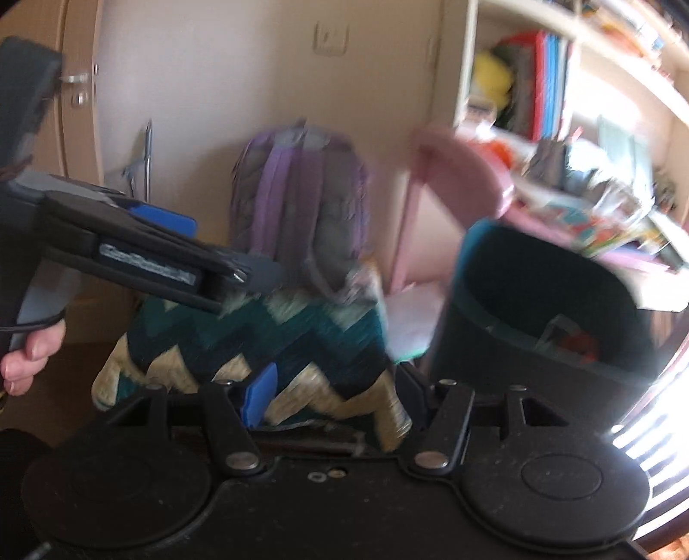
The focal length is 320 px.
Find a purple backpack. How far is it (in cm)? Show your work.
Position in the image: (297, 210)
Opposite edges: (231, 204), (367, 217)
Size in the image = sqrt((367 - 231)^2 + (217 - 204)^2) = 137 px
Physical size: about 35.2 cm
Distance from the camera = focal length * physical size / size in the image = 320 * 35.2 / 137 = 82.2 cm
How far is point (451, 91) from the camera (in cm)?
59.5
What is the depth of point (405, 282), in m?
1.029
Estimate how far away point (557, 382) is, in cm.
18.2
